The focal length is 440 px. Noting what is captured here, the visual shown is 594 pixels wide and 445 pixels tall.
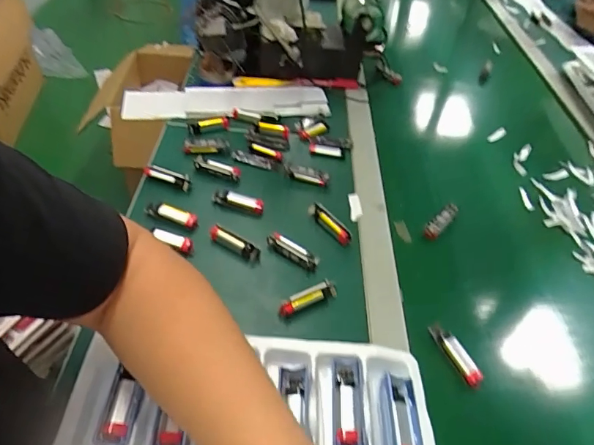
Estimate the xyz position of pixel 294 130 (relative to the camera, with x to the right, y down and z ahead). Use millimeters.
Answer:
(-5, -152, 722)

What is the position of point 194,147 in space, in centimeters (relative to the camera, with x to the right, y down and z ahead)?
(-15.3, -11.2, 64.7)

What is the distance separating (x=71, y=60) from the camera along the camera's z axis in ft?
8.011

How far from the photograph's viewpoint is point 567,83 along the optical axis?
1026 millimetres

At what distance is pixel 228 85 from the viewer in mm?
805

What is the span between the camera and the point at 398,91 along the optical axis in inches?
34.37

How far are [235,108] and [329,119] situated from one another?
0.163 metres

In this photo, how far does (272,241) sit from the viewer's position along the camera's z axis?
53.0 centimetres

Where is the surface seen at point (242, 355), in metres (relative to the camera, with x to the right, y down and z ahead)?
(-0.039, 0.093, 0.305)

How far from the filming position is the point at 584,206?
0.684m

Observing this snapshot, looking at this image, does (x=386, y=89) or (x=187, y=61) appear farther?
(x=187, y=61)

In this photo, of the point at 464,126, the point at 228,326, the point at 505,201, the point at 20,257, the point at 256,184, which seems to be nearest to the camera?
the point at 20,257

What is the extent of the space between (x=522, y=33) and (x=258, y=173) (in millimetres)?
966

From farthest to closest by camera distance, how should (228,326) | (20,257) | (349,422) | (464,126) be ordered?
(464,126), (349,422), (228,326), (20,257)

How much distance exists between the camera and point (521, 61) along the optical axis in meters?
1.072

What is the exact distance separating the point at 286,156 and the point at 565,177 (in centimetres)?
46.8

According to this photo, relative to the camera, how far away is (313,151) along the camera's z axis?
0.689 m

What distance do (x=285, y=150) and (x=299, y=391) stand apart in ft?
1.267

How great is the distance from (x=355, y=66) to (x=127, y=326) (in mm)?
737

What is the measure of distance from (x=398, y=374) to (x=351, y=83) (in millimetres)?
593

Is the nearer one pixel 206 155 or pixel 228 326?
pixel 228 326

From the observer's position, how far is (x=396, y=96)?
87.1 cm

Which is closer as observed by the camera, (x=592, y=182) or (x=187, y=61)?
(x=592, y=182)
